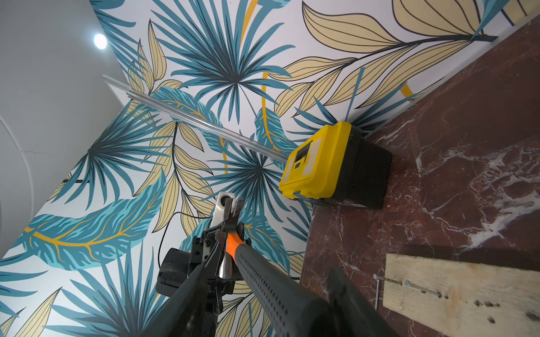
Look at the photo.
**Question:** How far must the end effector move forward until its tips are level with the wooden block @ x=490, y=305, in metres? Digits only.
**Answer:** 0.057

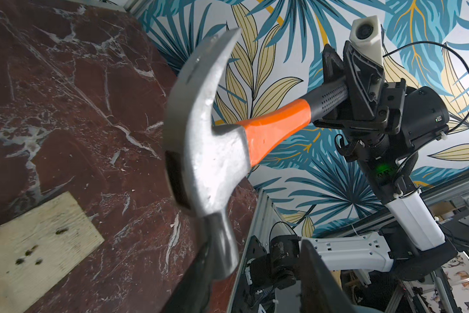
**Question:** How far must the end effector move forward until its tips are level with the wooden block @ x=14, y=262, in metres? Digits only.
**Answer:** 0.075

